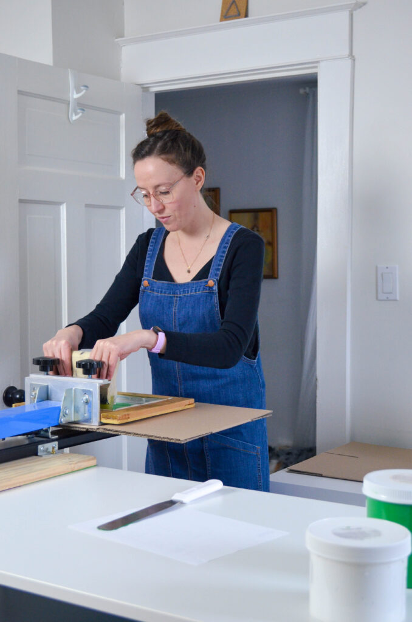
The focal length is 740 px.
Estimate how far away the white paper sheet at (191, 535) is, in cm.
107.7
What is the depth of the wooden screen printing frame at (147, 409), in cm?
156.5
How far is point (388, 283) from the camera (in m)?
2.619
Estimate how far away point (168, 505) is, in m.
1.213
